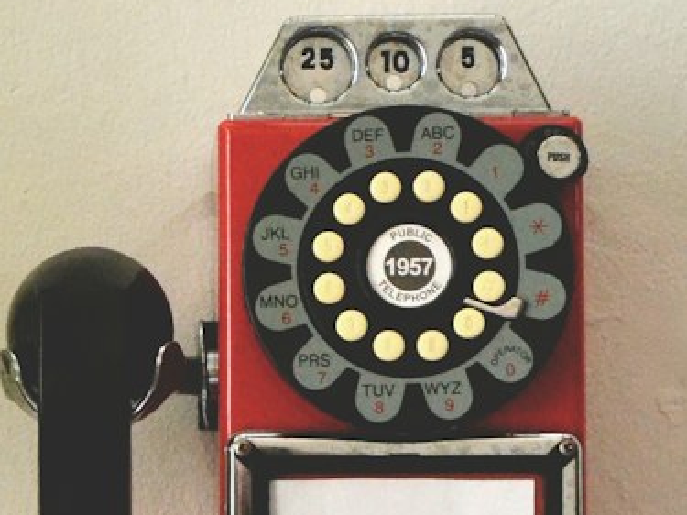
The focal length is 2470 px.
Q: Give the depth of the rotary dial at (413, 264) relative to the camera. In centimetres, please.
A: About 86.4 cm
Q: What's the distance to the surface at (248, 305) from the camera position? In centimetres, please.
A: About 87.6 cm
Q: camera to the surface at (154, 149) distance pls
In centimetres, please.
A: About 98.3 cm
Q: At what distance from the camera does the surface at (367, 310) appear? In centimetres, please.
A: About 86.6 cm
Q: What's the range from the camera to the surface at (405, 345)? In centimetres, please.
A: About 86.5 cm
